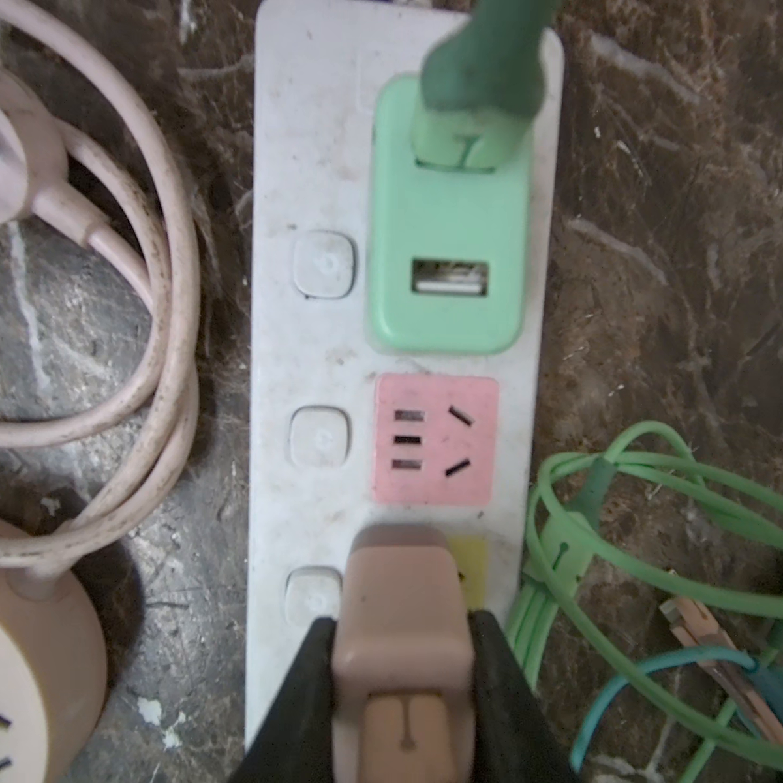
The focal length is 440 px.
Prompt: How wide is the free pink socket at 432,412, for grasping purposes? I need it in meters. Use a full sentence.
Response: To fit around the free pink socket at 432,412, the fingers should spread 0.033 meters.

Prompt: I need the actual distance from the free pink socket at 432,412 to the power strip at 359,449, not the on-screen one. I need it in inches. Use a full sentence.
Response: The direct distance between the free pink socket at 432,412 and the power strip at 359,449 works out to 0.9 inches.

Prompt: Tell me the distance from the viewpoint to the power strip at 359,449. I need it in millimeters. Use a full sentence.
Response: The camera is separated from the power strip at 359,449 by 118 millimeters.

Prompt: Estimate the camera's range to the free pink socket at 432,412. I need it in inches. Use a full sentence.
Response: Along the camera's viewing axis, the free pink socket at 432,412 is 4.7 inches out.

